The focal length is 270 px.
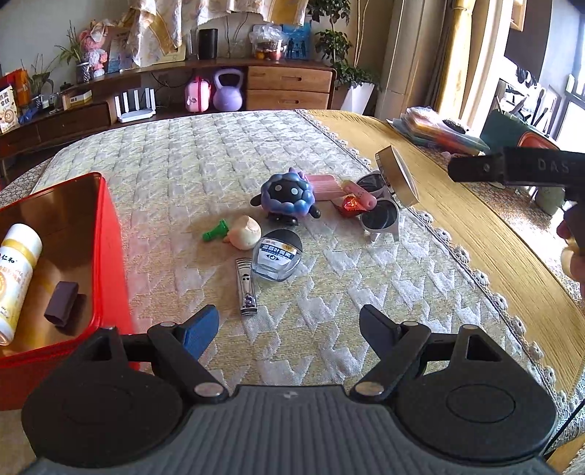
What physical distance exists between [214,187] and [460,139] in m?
0.527

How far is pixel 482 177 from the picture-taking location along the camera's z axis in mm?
149

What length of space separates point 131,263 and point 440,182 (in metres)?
0.439

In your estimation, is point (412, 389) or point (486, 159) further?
point (486, 159)

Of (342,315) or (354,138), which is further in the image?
(354,138)

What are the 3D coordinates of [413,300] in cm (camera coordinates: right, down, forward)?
(10.6, 4.9, 21.4)

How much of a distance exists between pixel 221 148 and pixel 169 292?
261 mm

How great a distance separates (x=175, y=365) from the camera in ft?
0.217

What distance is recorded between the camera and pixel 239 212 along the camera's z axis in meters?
0.276

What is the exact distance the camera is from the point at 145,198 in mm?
281

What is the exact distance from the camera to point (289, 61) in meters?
1.415

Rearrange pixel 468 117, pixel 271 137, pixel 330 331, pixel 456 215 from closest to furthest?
pixel 330 331
pixel 456 215
pixel 271 137
pixel 468 117

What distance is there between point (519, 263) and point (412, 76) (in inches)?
63.51

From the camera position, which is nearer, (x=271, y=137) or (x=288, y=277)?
(x=288, y=277)

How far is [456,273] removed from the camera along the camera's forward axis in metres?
0.241

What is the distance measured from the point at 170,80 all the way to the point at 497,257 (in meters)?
1.933

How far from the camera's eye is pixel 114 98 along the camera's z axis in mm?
1232

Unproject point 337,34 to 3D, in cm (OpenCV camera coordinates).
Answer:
(30.2, -131.6, 133.6)

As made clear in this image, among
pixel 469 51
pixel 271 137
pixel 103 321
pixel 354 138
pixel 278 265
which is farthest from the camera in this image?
pixel 469 51

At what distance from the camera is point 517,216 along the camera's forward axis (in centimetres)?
36.2

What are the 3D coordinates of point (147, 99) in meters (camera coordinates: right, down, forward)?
(-0.880, -0.896, 1.368)

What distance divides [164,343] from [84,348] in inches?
1.18

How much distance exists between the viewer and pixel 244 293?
19.5cm
